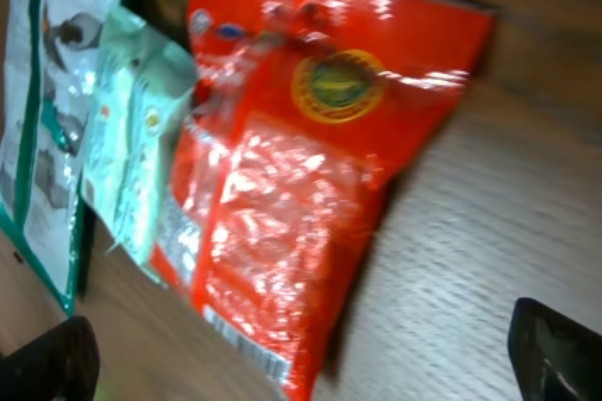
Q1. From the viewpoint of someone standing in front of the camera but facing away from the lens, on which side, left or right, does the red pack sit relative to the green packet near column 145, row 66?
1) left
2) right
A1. 2

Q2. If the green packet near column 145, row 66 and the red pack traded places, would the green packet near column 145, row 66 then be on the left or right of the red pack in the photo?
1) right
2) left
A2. 1

